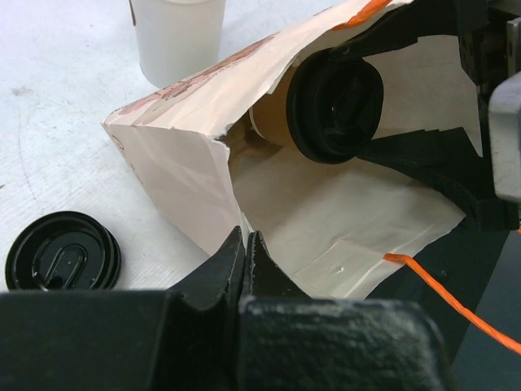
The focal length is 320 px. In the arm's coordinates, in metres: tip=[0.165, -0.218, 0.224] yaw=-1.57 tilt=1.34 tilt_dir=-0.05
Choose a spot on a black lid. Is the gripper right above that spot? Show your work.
Black lid: pixel (335, 98)
Where the gripper would land: (211, 299)
Offset right in the picture: about 0.067 m
Offset up in the picture: about 0.120 m
Picture right, in the arm's axes = (cos(yaw), sin(yaw)) = (cos(-1.57), sin(-1.57)) = (0.001, -1.000)
Picture up, in the arm's axes = (-sin(yaw), cos(yaw)) = (1.000, 0.001)
Move = offset right * picture right + offset up * picture up = 0.067 * (0.001, -1.000) + 0.120 * (1.000, 0.001) = (0.120, -0.067) m
Goal = tip + move = (0.165, -0.218) + (0.120, -0.067) = (0.285, -0.285) m
Distance to move = sqrt(0.120^2 + (-0.067)^2) = 0.137 m
Lined up (within 0.02 m)? 0.137 >= 0.02, so no
